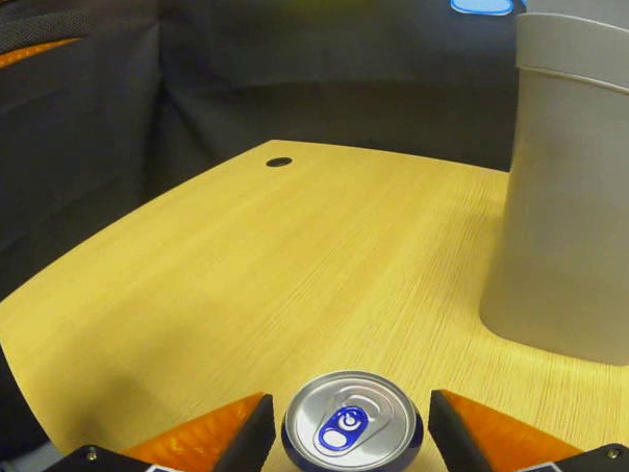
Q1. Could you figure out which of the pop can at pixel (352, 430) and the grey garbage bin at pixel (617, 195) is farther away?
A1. the grey garbage bin

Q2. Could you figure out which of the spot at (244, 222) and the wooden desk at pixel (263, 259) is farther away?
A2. the spot at (244, 222)

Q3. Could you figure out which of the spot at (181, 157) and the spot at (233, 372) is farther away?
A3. the spot at (181, 157)

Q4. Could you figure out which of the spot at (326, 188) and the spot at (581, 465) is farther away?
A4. the spot at (326, 188)

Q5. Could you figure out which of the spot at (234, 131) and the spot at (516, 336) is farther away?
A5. the spot at (234, 131)

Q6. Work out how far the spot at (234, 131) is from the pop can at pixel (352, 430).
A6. about 90.6 centimeters

